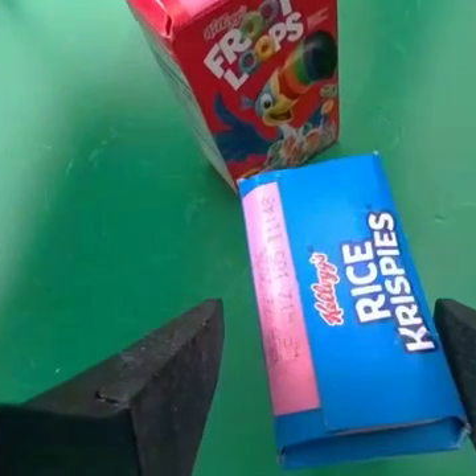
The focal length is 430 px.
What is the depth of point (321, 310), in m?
0.093
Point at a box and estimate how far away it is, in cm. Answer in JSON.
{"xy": [368, 405], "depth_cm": 8.5}
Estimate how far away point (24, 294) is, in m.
0.243
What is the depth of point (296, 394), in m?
0.089
